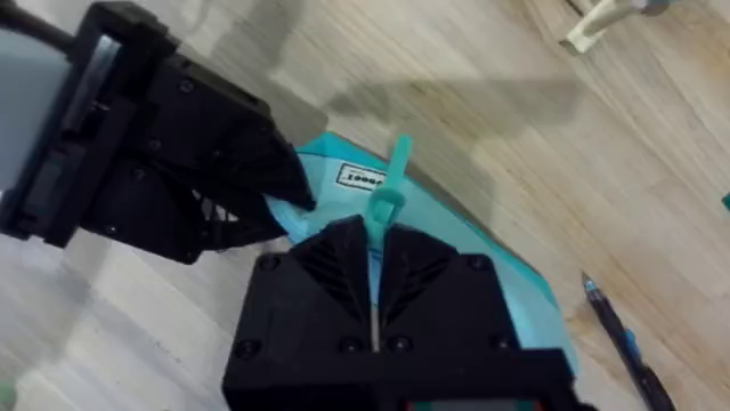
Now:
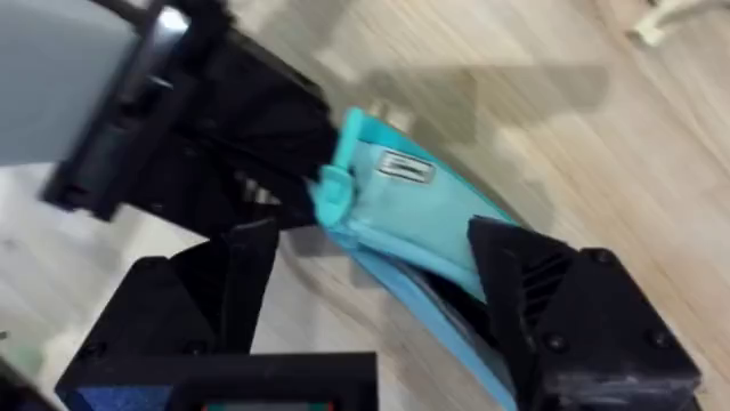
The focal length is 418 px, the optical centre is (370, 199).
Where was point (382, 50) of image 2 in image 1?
[334, 70]
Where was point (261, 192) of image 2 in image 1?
[219, 210]
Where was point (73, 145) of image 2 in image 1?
[17, 171]
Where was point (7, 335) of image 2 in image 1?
out of view
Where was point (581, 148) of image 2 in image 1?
[530, 152]
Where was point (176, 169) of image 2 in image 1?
[124, 190]
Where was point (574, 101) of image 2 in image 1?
[519, 107]
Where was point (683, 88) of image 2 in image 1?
[619, 90]
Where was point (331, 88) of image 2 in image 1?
[287, 108]
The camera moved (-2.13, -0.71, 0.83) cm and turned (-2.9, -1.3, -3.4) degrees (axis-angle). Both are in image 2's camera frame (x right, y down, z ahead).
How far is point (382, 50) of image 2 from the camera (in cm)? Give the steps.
In image 1: (334, 70)
Lens distortion: small
With the camera's turn undone = (334, 70) rotated by (2.9, 1.3, 3.4) degrees = (351, 45)
Parallax in x = 351 - 382 = -31 px
Pixels from centre = 351 - 370 = -19 px
Depth = (focal length × move right - pixels from centre × move ahead) / parallax = (418 × (-2.13) - (-19) × 0.83) / (-31) = (-890.34 - (-15.77)) / (-31) = -874.57 / (-31) = 28.2 cm
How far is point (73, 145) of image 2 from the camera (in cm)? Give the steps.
In image 1: (17, 171)
Lens distortion: small
With the camera's turn undone = (17, 171) rotated by (2.9, 1.3, 3.4) degrees = (34, 130)
Parallax in x = 34 - 73 = -39 px
Pixels from centre = 34 - 370 = -336 px
Depth = (focal length × move right - pixels from centre × move ahead) / parallax = (418 × (-2.13) - (-336) × 0.83) / (-39) = (-890.34 - (-278.88)) / (-39) = -611.46 / (-39) = 15.7 cm
